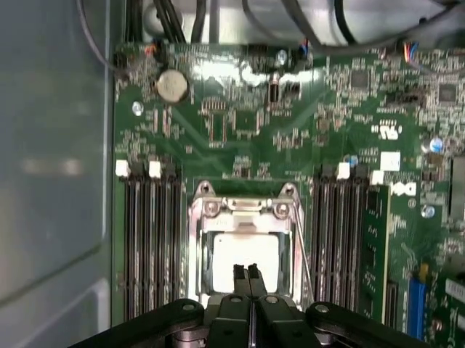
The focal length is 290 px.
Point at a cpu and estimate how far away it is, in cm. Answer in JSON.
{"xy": [232, 250], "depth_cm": 18.9}
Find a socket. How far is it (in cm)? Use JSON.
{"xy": [200, 240], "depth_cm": 19.4}
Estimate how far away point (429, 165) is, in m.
0.193
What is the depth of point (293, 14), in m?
0.146
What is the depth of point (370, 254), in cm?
17.9
